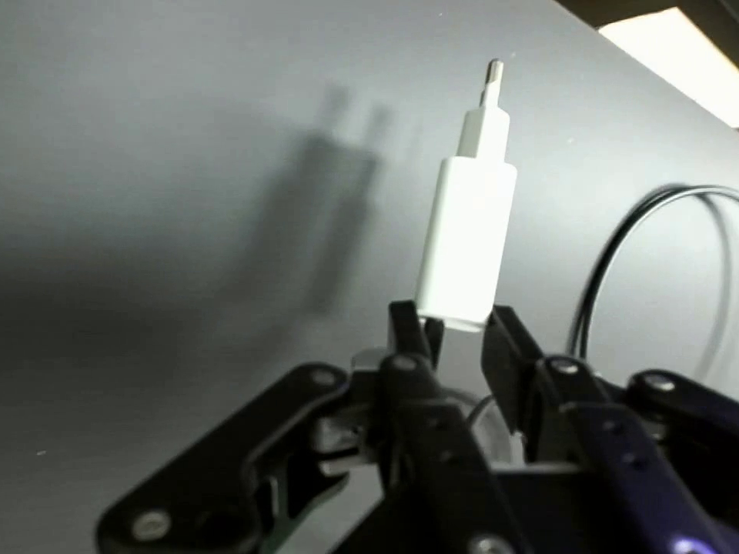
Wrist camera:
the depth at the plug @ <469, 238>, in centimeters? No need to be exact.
around 17 centimeters

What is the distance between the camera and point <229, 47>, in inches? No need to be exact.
around 8 inches

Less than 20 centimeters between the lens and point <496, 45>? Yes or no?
no

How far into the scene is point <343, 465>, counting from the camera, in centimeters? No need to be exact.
around 12 centimeters

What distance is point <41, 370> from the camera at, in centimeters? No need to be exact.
around 19 centimeters

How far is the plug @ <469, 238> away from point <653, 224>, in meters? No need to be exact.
around 0.19 meters

